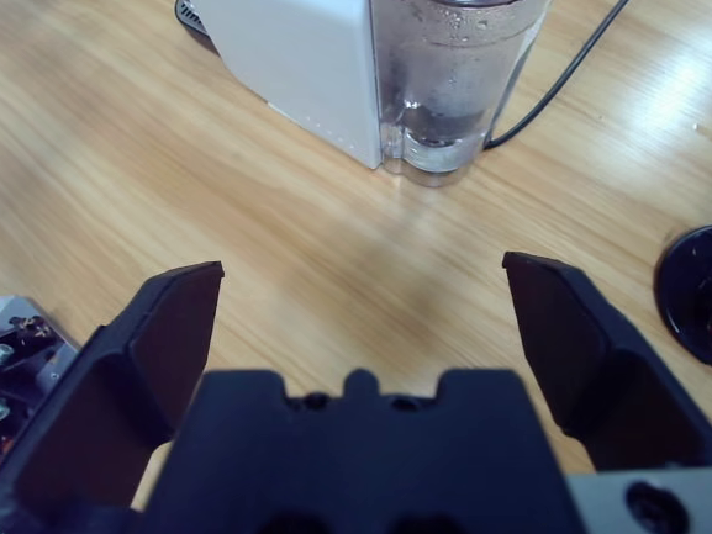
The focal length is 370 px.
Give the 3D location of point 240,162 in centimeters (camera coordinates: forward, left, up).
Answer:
(33.9, 10.6, 9.5)

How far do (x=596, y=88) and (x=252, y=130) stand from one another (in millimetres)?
308

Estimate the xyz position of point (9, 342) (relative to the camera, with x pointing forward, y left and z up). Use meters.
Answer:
(0.282, 0.273, -0.059)

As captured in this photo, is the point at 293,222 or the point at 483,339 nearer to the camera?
the point at 483,339

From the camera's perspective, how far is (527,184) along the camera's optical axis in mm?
306

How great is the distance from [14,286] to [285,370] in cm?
26.7

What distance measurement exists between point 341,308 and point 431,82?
0.171 metres

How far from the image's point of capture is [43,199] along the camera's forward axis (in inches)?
13.84

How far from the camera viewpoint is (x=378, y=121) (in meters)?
0.261

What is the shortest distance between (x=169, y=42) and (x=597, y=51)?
0.414 metres

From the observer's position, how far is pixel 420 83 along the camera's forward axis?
206mm

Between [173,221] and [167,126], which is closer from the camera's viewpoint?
[173,221]

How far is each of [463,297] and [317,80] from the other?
19.0cm

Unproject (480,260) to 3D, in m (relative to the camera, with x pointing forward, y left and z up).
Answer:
(0.293, -0.100, 0.005)

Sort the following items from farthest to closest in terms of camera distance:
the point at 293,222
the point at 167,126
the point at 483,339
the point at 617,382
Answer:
the point at 167,126 → the point at 293,222 → the point at 483,339 → the point at 617,382

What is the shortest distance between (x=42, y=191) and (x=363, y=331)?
0.338 metres

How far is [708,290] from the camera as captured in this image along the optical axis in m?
0.255

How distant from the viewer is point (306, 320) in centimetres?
29.4

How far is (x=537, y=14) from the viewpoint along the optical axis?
17.0 centimetres

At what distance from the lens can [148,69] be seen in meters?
0.379

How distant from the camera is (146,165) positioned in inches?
13.73

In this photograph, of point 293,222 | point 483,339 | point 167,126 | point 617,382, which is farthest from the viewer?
point 167,126

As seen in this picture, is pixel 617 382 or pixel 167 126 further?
pixel 167 126
